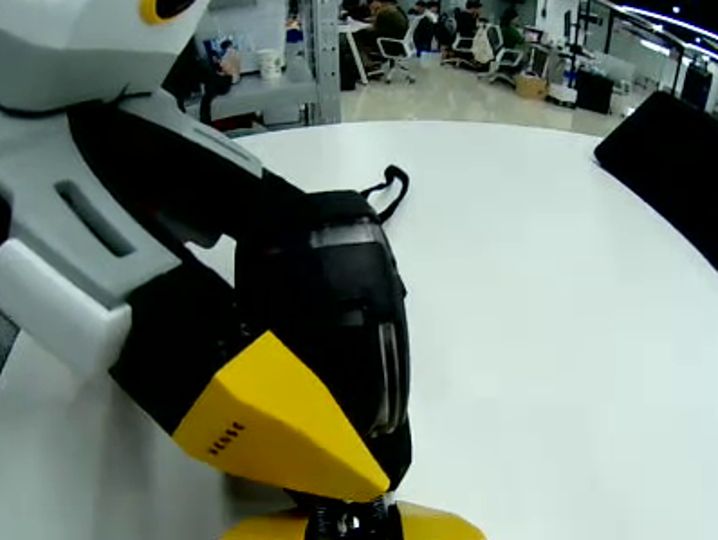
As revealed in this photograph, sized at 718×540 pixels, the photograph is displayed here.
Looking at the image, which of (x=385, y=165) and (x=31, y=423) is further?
(x=385, y=165)

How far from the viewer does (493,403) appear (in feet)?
0.486

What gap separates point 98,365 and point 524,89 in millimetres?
4874

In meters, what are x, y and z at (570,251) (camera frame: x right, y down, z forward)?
(0.146, -0.017, 0.237)

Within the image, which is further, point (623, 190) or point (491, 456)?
point (623, 190)

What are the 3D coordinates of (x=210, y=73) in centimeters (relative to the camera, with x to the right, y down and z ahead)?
(-38.0, -53.8, 87.0)

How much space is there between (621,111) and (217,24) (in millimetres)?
5193

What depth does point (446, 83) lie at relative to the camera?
4071mm

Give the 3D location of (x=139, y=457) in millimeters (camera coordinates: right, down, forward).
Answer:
(-91, 75, 125)

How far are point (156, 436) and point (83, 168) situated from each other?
0.373 feet

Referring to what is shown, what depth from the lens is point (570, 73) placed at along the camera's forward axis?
3865 mm

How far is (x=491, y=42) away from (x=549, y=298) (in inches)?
202.73

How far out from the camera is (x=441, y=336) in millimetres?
178

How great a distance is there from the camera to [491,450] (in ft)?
0.430

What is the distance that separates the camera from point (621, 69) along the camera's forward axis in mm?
3843

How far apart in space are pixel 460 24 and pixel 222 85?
15.780 feet

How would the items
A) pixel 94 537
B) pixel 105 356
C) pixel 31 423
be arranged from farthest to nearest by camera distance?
pixel 31 423 > pixel 94 537 > pixel 105 356

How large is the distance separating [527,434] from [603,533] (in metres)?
0.055

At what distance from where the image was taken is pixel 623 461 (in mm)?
121

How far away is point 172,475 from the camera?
0.121 metres

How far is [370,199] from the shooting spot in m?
0.283

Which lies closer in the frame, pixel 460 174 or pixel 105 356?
pixel 105 356

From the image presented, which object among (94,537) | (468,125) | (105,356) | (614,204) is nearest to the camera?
(105,356)
